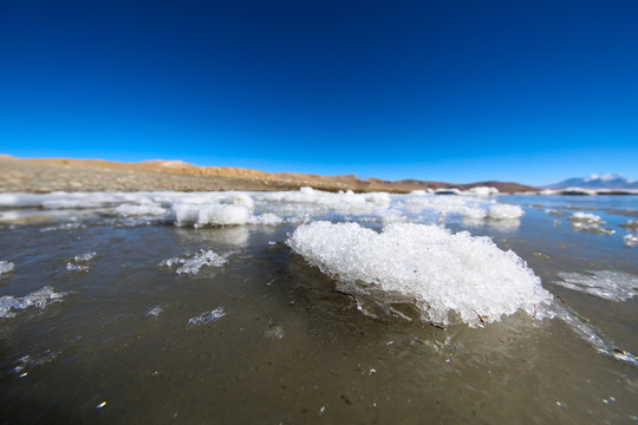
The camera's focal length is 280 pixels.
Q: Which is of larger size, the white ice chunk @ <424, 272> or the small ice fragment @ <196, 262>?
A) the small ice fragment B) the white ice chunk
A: B) the white ice chunk
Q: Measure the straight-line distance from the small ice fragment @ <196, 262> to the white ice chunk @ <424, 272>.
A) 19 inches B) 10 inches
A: B) 10 inches
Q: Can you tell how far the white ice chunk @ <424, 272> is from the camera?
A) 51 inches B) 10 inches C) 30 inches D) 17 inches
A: B) 10 inches
